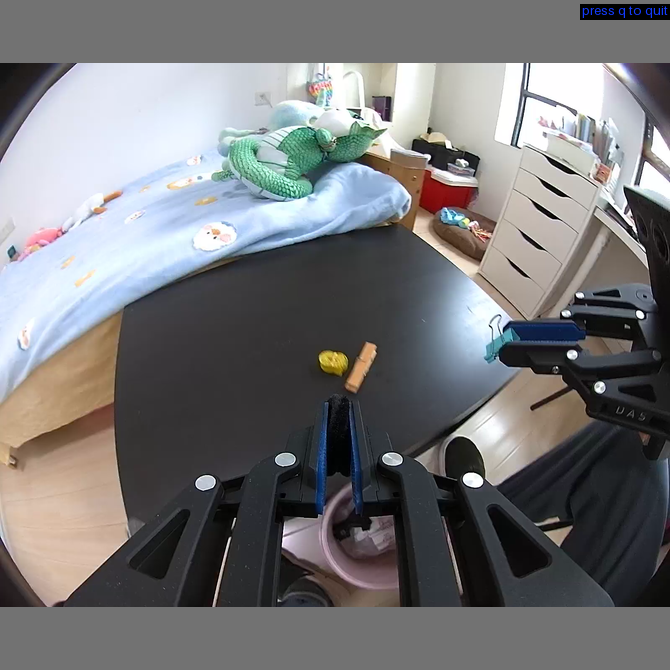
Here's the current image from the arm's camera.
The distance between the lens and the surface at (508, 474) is 21 inches.
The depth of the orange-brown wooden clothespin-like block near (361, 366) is 11 inches.
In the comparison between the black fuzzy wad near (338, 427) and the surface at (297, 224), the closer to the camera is the black fuzzy wad near (338, 427).
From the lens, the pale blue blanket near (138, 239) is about 18 inches away.
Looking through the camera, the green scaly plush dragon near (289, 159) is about 17 inches away.
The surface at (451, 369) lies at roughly 11 inches from the camera.
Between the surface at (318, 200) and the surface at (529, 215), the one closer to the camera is the surface at (318, 200).
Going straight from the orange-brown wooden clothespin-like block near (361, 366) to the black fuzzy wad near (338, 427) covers 7 inches.
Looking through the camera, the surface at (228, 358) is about 11 inches away.
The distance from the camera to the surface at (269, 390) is 11 inches.
